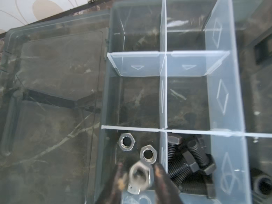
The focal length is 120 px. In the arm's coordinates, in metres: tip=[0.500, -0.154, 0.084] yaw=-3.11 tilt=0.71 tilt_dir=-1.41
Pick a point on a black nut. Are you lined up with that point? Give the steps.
Black nut: pixel (262, 184)
Where the gripper would land if it went straight down: (143, 156)
Error right in the picture ≈ 0.131 m
Error up in the picture ≈ -0.024 m
Picture right, in the arm's axes = (cos(yaw), sin(yaw)) = (cos(-3.11), sin(-3.11)) = (-1.000, -0.032)
Picture up, in the arm's axes = (-sin(yaw), cos(yaw)) = (0.032, -1.000)
Move = error right · picture right + error up · picture up = 0.131 · (-1.000, -0.032) + (-0.024) · (0.032, -1.000) = (-0.132, 0.020) m
New position = tip + move = (0.500, -0.154) + (-0.132, 0.020) = (0.368, -0.134) m
Distance to move = √((-0.132)² + 0.020²) = 0.134 m
Lined up (within 0.02 m)? 0.134 ≥ 0.02, so no
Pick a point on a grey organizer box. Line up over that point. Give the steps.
Grey organizer box: pixel (225, 101)
Where the gripper would land if it went straight down: (143, 156)
Error right in the picture ≈ 0.087 m
Error up in the picture ≈ 0.056 m
Picture right, in the arm's axes = (cos(yaw), sin(yaw)) = (cos(-3.11), sin(-3.11)) = (-1.000, -0.032)
Picture up, in the arm's axes = (-sin(yaw), cos(yaw)) = (0.032, -1.000)
Move = error right · picture right + error up · picture up = 0.087 · (-1.000, -0.032) + 0.056 · (0.032, -1.000) = (-0.085, -0.059) m
New position = tip + move = (0.500, -0.154) + (-0.085, -0.059) = (0.415, -0.213) m
Distance to move = √((-0.085)² + (-0.059)²) = 0.103 m
Already lined up (within 0.02 m)? 0.103 ≥ 0.02, so no
